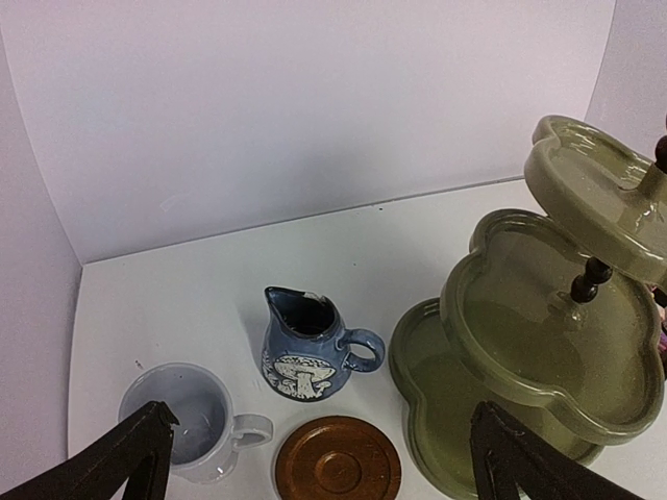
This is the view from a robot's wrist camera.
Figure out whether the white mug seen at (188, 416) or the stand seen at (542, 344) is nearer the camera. I'd say the stand.
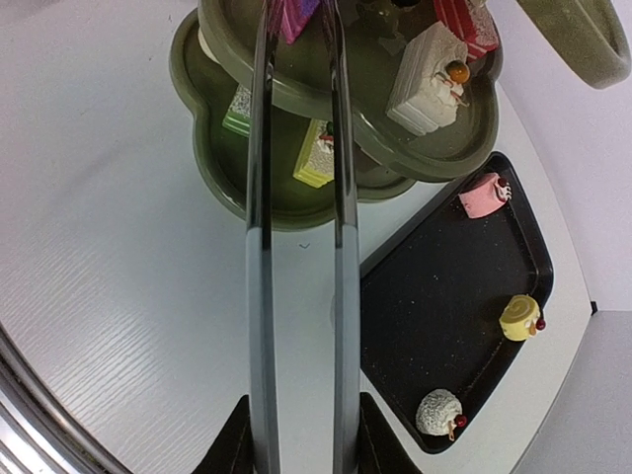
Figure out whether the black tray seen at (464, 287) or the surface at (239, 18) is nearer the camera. I'd say the surface at (239, 18).
